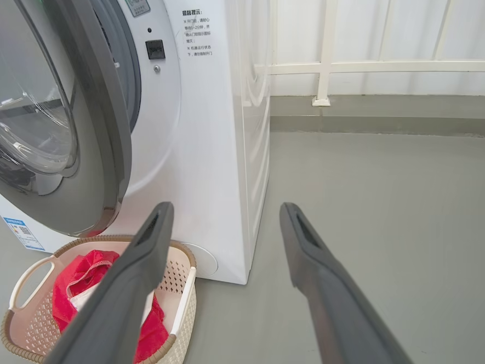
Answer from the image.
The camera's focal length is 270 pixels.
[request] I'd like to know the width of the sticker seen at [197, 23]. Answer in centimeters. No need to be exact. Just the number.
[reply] 3
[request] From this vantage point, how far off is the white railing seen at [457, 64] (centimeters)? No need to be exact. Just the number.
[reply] 93
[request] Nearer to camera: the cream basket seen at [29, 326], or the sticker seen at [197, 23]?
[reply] sticker
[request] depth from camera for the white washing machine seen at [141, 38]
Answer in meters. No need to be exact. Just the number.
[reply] 0.33
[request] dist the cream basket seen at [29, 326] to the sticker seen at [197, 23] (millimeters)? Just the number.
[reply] 522
